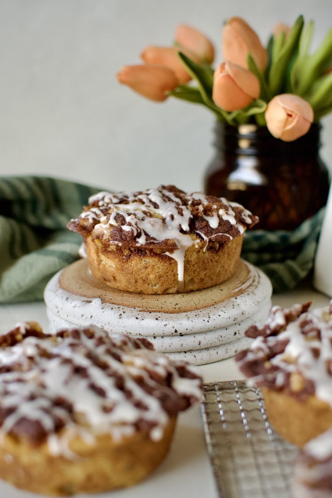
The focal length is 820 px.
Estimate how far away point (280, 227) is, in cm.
47.5
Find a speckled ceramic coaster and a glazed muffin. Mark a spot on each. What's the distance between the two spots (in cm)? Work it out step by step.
Speckled ceramic coaster: at (166, 313), depth ≈ 37.2 cm
Glazed muffin: at (162, 239), depth ≈ 37.5 cm
Offset across the image ≈ 3.4 cm
Depth offset = 37.5 - 37.2 = 0.3 cm
Straight-line distance = sqrt(offset across the image^2 + depth offset^2) = sqrt(3.4^2 + 0.3^2) = 3.4 cm
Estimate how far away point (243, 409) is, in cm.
33.3
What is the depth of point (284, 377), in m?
0.304
